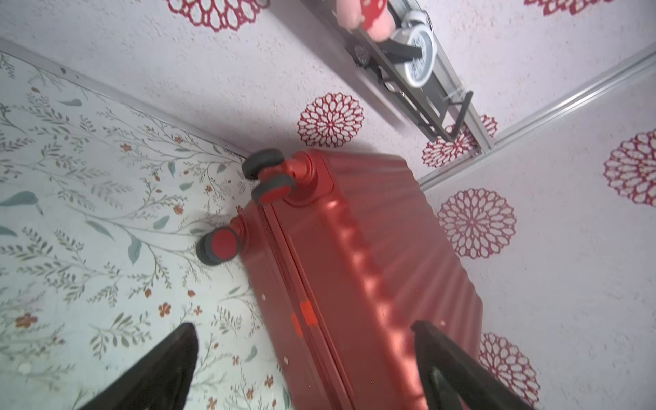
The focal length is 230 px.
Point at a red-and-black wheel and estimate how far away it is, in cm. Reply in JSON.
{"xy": [219, 245], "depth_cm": 35.1}
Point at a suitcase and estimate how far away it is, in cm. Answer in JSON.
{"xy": [338, 236], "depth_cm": 26.8}
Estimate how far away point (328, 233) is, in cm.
27.6
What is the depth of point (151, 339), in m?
0.296
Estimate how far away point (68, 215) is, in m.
0.294
